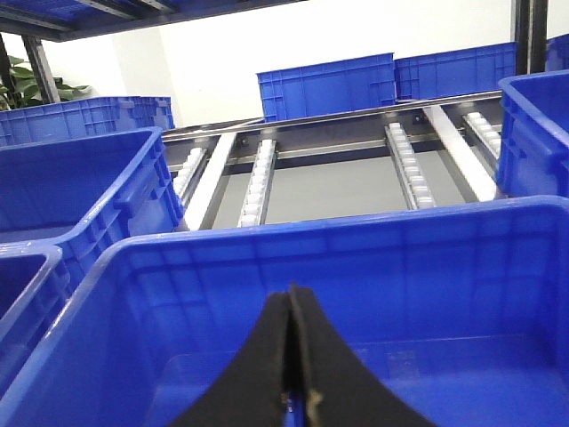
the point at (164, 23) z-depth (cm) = 193.8
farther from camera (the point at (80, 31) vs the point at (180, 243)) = point at (80, 31)
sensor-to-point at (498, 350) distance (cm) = 44.7
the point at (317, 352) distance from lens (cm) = 8.2
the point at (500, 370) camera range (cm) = 43.0
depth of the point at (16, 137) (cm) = 153.5
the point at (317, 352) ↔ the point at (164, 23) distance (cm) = 209.5
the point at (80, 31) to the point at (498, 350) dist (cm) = 209.9
